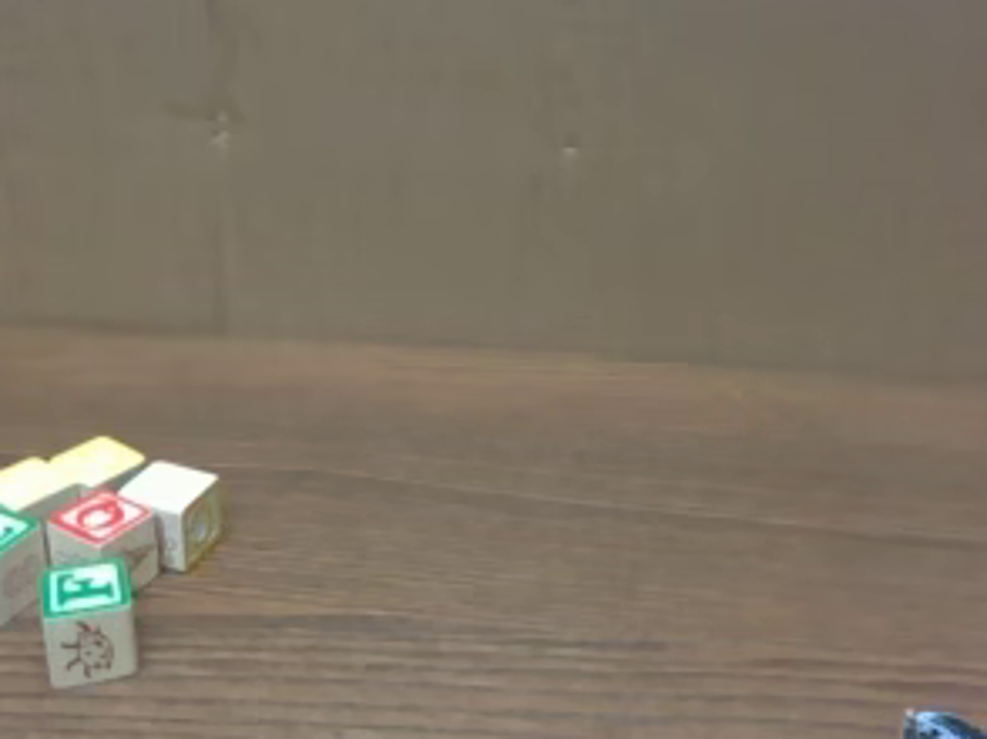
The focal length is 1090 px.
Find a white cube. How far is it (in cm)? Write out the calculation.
Pixel: (102, 529)
Opposite edges: (49, 520), (156, 547)
Apparent size = sqrt((156 - 49)**2 + (547 - 520)**2) = 110 px
True size ~ 4.2 cm
Distance = focal length * true size / apparent size = 1090 * 4.2 / 110 = 41.6 cm
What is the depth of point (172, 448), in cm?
53.2
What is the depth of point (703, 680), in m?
0.382
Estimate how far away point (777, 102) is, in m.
0.569
